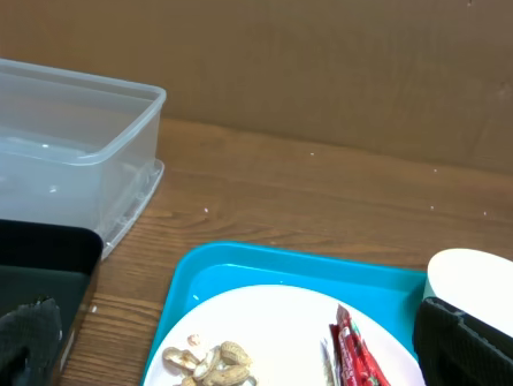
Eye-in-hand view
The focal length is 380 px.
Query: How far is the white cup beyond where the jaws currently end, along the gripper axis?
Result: 7.2 inches
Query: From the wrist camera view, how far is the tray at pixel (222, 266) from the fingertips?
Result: 9.7 inches
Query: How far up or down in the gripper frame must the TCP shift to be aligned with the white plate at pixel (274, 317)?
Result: 5.9 inches down
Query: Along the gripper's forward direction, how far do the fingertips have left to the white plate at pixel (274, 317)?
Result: 5.6 inches
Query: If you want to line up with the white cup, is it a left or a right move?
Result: right
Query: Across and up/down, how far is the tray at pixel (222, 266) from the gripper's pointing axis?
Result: 0.5 inches left; 5.8 inches down
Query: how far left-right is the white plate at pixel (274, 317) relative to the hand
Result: 1.1 inches right
